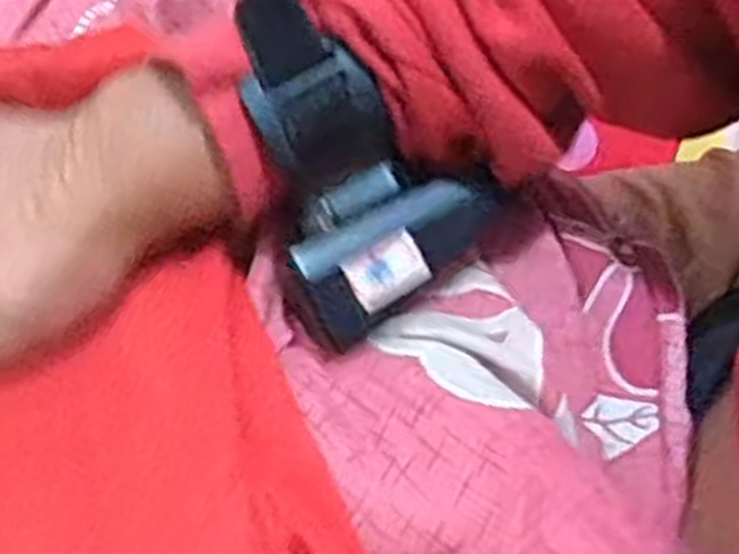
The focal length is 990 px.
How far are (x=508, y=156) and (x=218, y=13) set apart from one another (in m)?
0.150

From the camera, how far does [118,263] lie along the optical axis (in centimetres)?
29.1

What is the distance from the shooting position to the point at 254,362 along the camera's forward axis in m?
0.295

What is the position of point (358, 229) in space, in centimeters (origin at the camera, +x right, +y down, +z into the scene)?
(-0.4, -1.5, 29.8)

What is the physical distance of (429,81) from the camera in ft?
0.903

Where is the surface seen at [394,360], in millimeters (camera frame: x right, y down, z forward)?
(6, 25, 305)

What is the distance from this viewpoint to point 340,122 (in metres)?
0.281

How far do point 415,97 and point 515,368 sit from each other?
0.087 m

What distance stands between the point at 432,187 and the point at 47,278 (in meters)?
0.120

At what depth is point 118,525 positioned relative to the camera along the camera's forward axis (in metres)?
0.268

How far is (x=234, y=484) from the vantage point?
0.271 metres

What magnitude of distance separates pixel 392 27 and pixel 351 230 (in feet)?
0.203

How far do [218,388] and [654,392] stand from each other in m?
0.135

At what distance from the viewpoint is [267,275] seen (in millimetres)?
314

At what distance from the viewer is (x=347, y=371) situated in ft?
1.006

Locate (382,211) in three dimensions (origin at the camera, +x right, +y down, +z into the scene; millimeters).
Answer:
(3, -20, 300)

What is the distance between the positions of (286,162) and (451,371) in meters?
0.078

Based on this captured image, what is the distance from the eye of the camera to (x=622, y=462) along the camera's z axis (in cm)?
32.3
